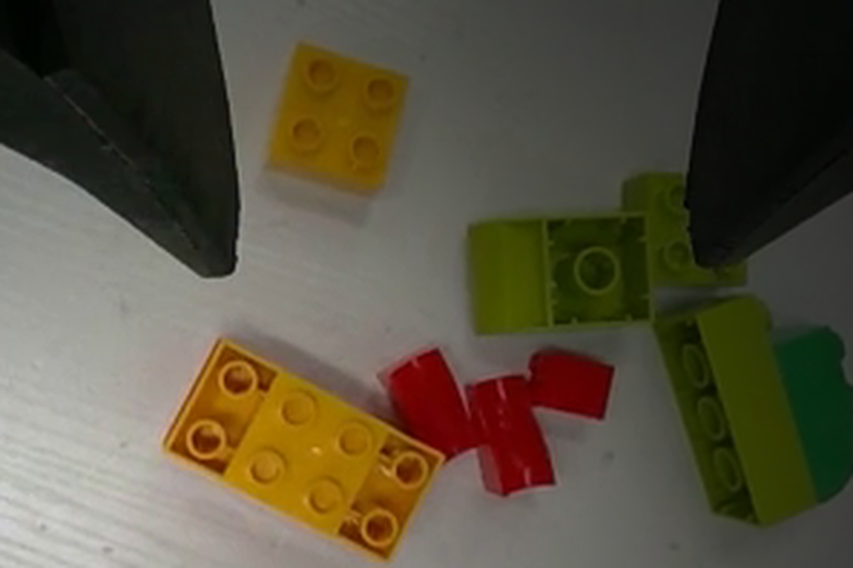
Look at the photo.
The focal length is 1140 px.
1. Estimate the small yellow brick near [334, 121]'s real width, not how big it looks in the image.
3.2 centimetres
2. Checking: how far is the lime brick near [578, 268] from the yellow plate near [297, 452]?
9.3 centimetres
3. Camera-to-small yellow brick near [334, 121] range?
29.8 centimetres
